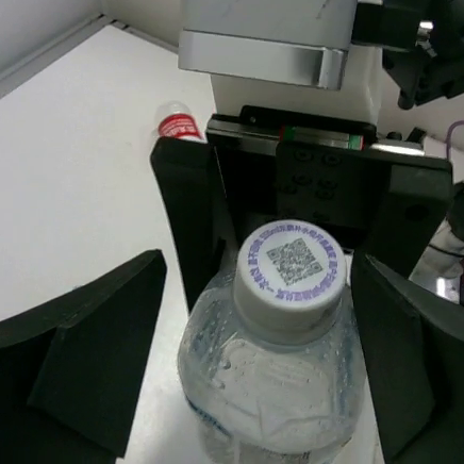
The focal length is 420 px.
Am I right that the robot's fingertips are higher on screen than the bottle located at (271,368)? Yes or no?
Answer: Yes
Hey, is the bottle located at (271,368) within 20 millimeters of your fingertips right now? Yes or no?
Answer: No
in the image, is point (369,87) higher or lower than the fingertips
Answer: Higher
